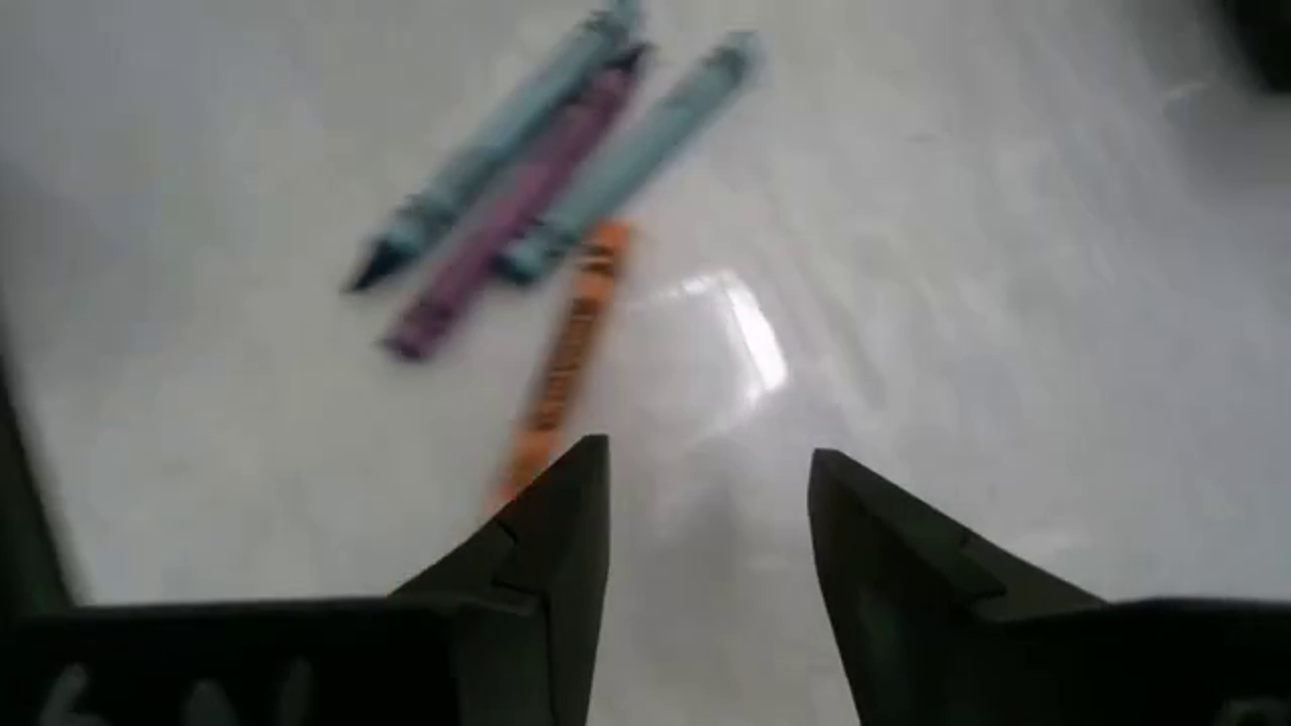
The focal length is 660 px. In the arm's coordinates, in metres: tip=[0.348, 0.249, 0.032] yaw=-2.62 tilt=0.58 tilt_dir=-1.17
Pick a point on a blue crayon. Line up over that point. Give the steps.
Blue crayon: pixel (626, 164)
Where the gripper would land: (688, 483)
Offset right in the picture ≈ -0.015 m
Offset up in the picture ≈ 0.069 m
Picture right, in the arm's axes = (cos(yaw), sin(yaw)) = (cos(-2.62), sin(-2.62)) = (-0.867, -0.498)
Picture up, in the arm's axes = (-sin(yaw), cos(yaw)) = (0.498, -0.867)
Move = offset right * picture right + offset up * picture up = -0.015 * (-0.867, -0.498) + 0.069 * (0.498, -0.867) = (0.047, -0.052) m
New position = tip + move = (0.348, 0.249) + (0.047, -0.052) = (0.395, 0.197) m
Distance to move = sqrt(0.047^2 + (-0.052)^2) = 0.070 m
Lined up before the move (within 0.02 m)? 0.070 >= 0.02, so no
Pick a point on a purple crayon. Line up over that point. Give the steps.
Purple crayon: pixel (585, 122)
Where the gripper would land: (688, 483)
Offset right in the picture ≈ -0.024 m
Offset up in the picture ≈ 0.079 m
Picture right, in the arm's axes = (cos(yaw), sin(yaw)) = (cos(-2.62), sin(-2.62)) = (-0.867, -0.498)
Picture up, in the arm's axes = (-sin(yaw), cos(yaw)) = (0.498, -0.867)
Move = offset right * picture right + offset up * picture up = -0.024 * (-0.867, -0.498) + 0.079 * (0.498, -0.867) = (0.060, -0.057) m
New position = tip + move = (0.348, 0.249) + (0.060, -0.057) = (0.408, 0.192) m
Distance to move = sqrt(0.060^2 + (-0.057)^2) = 0.083 m
Lined up before the move (within 0.02 m)? 0.083 >= 0.02, so no
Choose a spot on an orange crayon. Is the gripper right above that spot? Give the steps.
Orange crayon: pixel (598, 273)
Where the gripper would land: (688, 483)
Offset right in the picture ≈ -0.021 m
Offset up in the picture ≈ 0.044 m
Picture right, in the arm's axes = (cos(yaw), sin(yaw)) = (cos(-2.62), sin(-2.62)) = (-0.867, -0.498)
Picture up, in the arm's axes = (-sin(yaw), cos(yaw)) = (0.498, -0.867)
Move = offset right * picture right + offset up * picture up = -0.021 * (-0.867, -0.498) + 0.044 * (0.498, -0.867) = (0.040, -0.028) m
New position = tip + move = (0.348, 0.249) + (0.040, -0.028) = (0.388, 0.221) m
Distance to move = sqrt(0.040^2 + (-0.028)^2) = 0.049 m
Lined up (within 0.02 m)? 0.049 >= 0.02, so no
